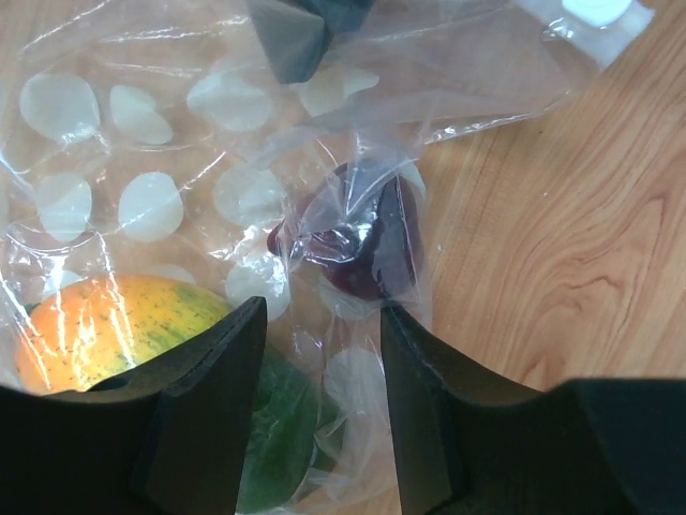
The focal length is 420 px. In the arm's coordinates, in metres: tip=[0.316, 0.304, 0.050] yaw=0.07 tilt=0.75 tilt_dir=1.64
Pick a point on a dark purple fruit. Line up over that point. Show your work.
Dark purple fruit: at (362, 240)
Spot straight below the gripper: (323, 296)
Error right in the image: about 0.015 m
Error up in the image: about 0.024 m
Image right, in the arm's axes = (cos(yaw), sin(yaw)) = (cos(0.07), sin(0.07)) = (0.998, 0.070)
Image up, in the arm's axes = (-sin(yaw), cos(yaw)) = (-0.070, 0.998)
Move = error right * image right + error up * image up = 0.015 * (0.998, 0.070) + 0.024 * (-0.070, 0.998) = (0.013, 0.025) m
New position = tip + move = (0.316, 0.304) + (0.013, 0.025) = (0.329, 0.329) m
Length of the move = sqrt(0.013^2 + 0.025^2) = 0.028 m
Lined up to begin with (within 0.02 m)? 0.028 >= 0.02, so no
